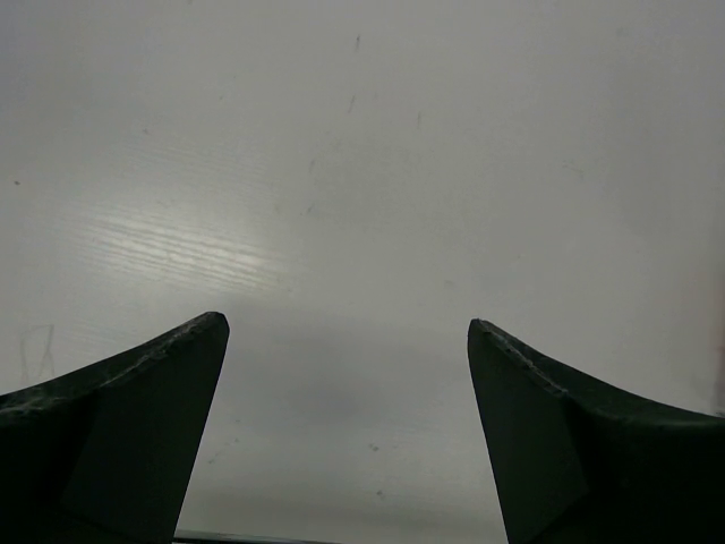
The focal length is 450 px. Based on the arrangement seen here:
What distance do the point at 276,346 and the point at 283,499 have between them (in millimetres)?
124

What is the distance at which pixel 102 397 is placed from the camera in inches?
3.19

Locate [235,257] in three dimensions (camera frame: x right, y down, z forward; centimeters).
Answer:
(-10.2, -1.5, 35.6)

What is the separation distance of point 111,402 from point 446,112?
391 mm

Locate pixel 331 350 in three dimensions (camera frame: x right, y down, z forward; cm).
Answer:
(-2.6, 6.3, 37.4)

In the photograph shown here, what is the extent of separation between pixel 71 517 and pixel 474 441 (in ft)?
1.247

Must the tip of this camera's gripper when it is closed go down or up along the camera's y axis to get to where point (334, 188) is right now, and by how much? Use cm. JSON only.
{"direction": "up", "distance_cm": 9.1}

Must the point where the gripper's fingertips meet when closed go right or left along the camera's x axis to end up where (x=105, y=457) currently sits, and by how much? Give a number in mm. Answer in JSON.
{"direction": "left", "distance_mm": 42}

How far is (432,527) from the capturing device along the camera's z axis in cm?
39.2

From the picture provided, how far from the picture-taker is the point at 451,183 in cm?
40.9

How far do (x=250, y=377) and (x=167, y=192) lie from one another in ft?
0.524

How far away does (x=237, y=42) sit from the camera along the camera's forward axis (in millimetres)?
363

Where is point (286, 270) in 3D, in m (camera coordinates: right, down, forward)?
(-0.063, -0.005, 0.366)

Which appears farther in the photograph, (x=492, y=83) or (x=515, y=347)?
(x=492, y=83)

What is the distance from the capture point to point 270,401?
35.9 centimetres

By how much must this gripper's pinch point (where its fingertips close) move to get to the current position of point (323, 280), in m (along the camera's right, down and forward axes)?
(-0.027, -0.013, 0.225)

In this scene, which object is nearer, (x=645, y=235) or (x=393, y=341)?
(x=393, y=341)

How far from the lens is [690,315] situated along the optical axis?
1.581 ft

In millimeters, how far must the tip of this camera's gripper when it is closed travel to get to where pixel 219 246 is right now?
234

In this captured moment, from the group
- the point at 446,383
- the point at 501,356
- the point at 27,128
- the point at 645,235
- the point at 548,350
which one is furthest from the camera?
the point at 645,235

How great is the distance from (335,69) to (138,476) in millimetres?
366

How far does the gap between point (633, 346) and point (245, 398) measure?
0.392 m

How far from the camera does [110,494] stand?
0.275 feet

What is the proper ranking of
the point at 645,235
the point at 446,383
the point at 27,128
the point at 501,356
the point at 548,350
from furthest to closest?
the point at 645,235 > the point at 548,350 > the point at 446,383 > the point at 27,128 > the point at 501,356

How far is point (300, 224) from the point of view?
14.61 inches

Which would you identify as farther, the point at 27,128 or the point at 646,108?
the point at 646,108

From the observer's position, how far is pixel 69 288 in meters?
0.323
